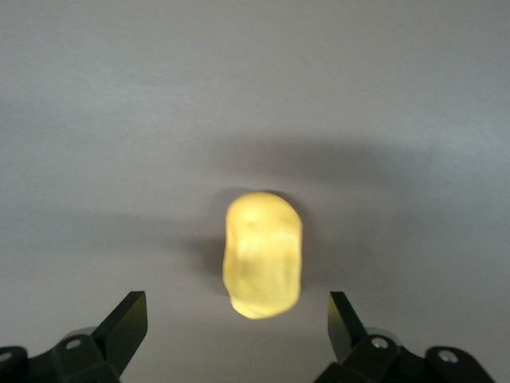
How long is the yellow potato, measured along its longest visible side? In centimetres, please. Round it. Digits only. 8
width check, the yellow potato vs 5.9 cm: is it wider no
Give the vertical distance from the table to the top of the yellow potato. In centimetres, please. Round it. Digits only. 6
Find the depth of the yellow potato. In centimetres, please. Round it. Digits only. 18
